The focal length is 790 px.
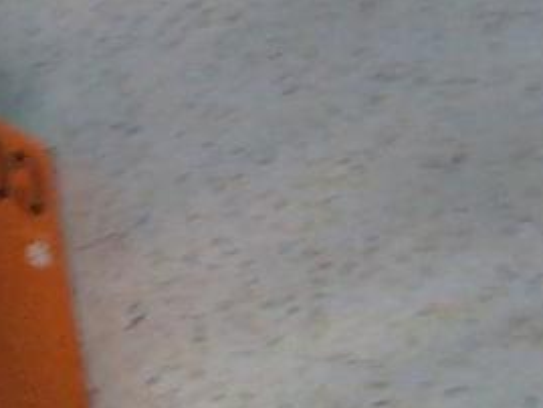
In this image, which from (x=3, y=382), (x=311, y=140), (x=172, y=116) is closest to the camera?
(x=3, y=382)

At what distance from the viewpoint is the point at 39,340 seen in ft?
0.795

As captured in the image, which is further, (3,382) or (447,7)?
(447,7)

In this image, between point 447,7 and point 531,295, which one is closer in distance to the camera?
point 531,295

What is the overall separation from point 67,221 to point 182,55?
0.244 feet

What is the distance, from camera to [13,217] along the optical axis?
25.2cm

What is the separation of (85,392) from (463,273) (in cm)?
12.2

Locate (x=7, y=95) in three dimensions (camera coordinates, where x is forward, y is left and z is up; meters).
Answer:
(0.313, 0.109, 0.044)

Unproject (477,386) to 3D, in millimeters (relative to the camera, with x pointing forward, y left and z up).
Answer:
(224, -53, -47)

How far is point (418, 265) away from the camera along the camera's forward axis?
0.239 meters

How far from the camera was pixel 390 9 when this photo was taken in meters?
0.269

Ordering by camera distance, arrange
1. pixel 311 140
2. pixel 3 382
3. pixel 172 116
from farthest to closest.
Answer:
pixel 172 116
pixel 311 140
pixel 3 382

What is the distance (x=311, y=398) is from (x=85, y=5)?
180 millimetres

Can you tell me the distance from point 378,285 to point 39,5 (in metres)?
0.188

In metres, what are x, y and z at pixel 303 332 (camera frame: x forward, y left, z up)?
(0.243, -0.009, -0.037)

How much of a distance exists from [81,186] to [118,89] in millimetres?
40

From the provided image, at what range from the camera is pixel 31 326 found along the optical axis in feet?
0.791

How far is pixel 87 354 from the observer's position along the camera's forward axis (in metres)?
0.263

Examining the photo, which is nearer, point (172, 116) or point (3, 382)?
point (3, 382)

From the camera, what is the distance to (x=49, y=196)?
0.279 m

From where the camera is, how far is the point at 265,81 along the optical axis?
0.276m

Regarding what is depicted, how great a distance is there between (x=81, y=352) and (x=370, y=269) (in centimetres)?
9.8

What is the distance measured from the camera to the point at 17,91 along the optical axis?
311 mm
